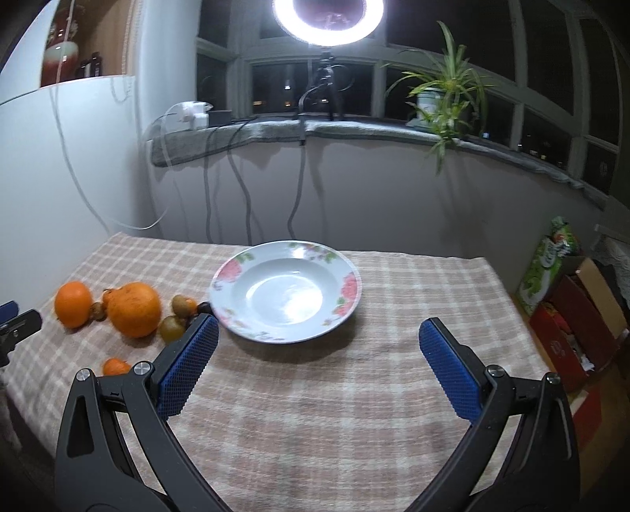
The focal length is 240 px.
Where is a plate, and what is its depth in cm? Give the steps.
Position in the image: (351, 286)
Opposite edges: (210, 303), (360, 280)
Span in the image = sqrt((360 - 210)^2 + (303 - 280)^2) = 152 px
True span: about 17.6 cm
Distance = focal length * true span / span in the image = 240 * 17.6 / 152 = 27.8 cm
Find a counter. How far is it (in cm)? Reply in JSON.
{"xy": [315, 414], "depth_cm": 17.6}
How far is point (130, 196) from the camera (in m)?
0.494
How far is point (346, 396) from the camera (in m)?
0.191
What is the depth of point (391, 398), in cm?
18.7
